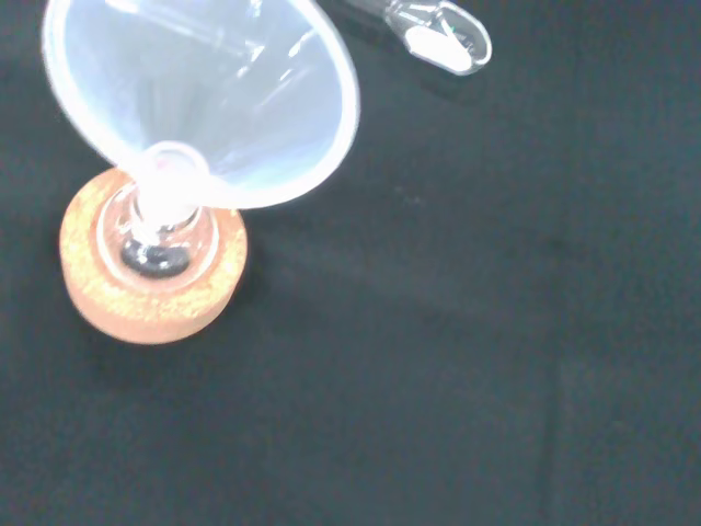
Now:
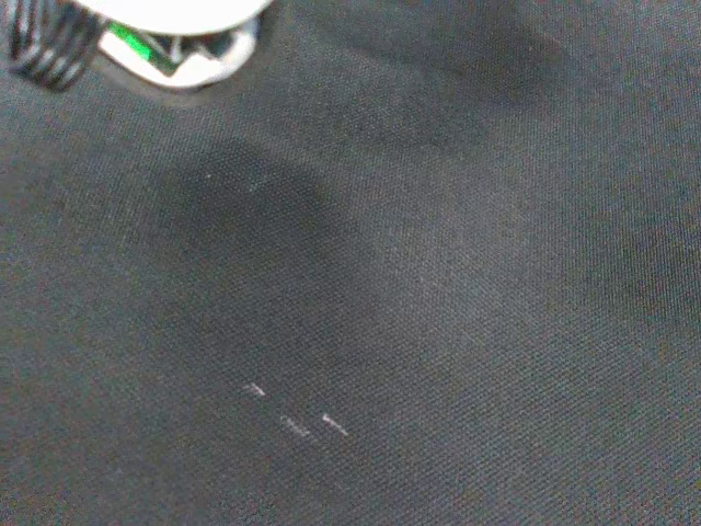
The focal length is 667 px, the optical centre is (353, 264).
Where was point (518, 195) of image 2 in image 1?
[480, 145]
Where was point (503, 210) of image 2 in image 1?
[474, 149]
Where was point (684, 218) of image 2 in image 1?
[532, 162]
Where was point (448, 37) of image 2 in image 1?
[461, 87]
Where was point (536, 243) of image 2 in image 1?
[483, 161]
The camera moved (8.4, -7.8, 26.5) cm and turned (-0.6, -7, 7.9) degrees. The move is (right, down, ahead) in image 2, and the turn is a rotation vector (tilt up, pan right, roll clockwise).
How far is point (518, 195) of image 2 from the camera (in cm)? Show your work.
Same point in image 1: (480, 145)
Lens distortion: small
Corrected for the turn = (480, 145) rotated by (0.6, 7, -7.9) degrees = (548, 112)
Shift in y = 112 − 195 = -83 px
Pixels from centre = 112 − 264 = -152 px
Depth = (focal length × move down − pixels from centre × move ahead) / shift = (667 × (-7.8) − (-152) × 26.5) / (-83) = (-5202.6 − (-4028)) / (-83) = -1174.6 / (-83) = 14.2 cm
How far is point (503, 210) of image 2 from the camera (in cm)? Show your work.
Same point in image 1: (474, 149)
Lens distortion: small
Corrected for the turn = (474, 149) rotated by (0.6, 7, -7.9) degrees = (542, 117)
Shift in y = 117 − 210 = -93 px
Pixels from centre = 117 − 264 = -147 px
Depth = (focal length × move down − pixels from centre × move ahead) / shift = (667 × (-7.8) − (-147) × 26.5) / (-93) = (-5202.6 − (-3895.5)) / (-93) = -1307.1 / (-93) = 14.1 cm
